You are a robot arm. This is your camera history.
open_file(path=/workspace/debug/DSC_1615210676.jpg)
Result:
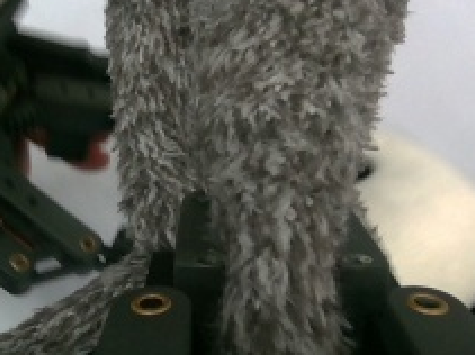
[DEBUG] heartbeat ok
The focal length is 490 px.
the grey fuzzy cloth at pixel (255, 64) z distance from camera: 9 centimeters
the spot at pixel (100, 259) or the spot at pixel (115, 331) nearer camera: the spot at pixel (115, 331)
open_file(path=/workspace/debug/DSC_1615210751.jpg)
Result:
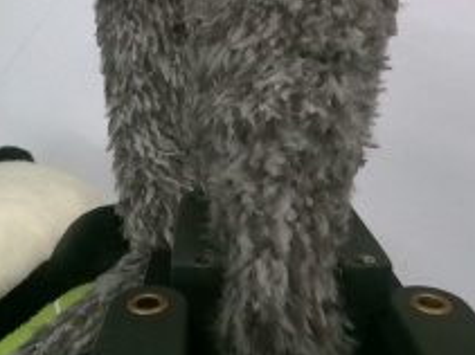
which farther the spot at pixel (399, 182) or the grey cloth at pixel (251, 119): the spot at pixel (399, 182)
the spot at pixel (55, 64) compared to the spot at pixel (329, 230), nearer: the spot at pixel (329, 230)
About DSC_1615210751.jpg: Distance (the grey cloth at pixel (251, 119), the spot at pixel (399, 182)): 18 centimeters
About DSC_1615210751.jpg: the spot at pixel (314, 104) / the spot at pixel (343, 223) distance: 2 centimeters
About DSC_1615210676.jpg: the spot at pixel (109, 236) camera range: 29 centimeters
